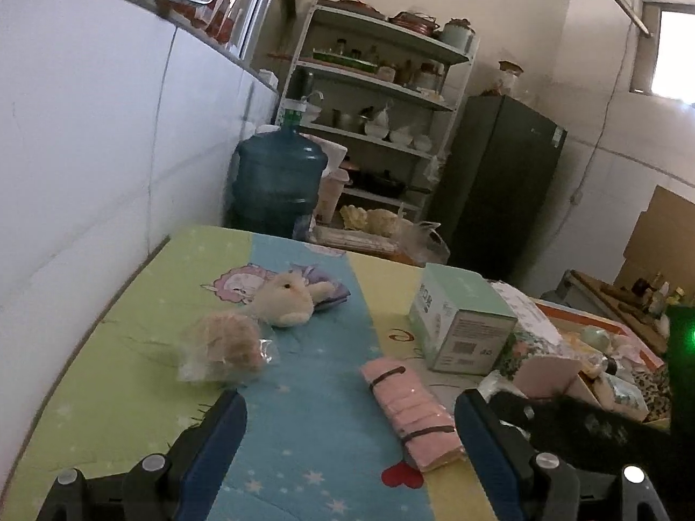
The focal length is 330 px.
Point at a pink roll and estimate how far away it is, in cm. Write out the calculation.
Position in the image: (412, 422)
Edge pixels: (389, 423), (436, 397)
Span in the image = sqrt((436 - 389)**2 + (423 - 397)**2) = 54 px
Real span ~ 3.6 cm
Distance from the camera = focal length * real span / span in the image = 330 * 3.6 / 54 = 22.0 cm
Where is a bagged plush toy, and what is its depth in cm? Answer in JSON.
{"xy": [225, 345], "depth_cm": 19.4}
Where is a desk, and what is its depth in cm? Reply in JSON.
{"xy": [302, 467], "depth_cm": 17.3}
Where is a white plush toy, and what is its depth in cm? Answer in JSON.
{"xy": [282, 300], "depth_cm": 26.2}
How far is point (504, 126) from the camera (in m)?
1.571
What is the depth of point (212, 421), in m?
0.091
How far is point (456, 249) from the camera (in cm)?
198.3
